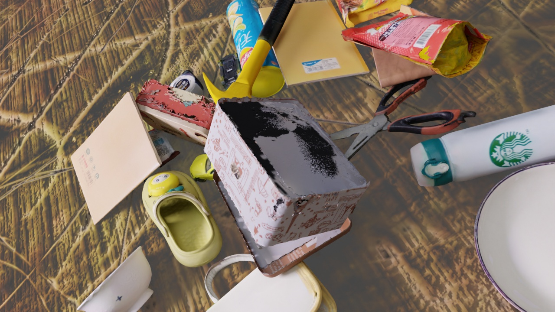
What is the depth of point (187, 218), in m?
0.57
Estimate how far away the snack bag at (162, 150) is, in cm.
73.9
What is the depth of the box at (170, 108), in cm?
69.6
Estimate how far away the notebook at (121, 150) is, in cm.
69.6
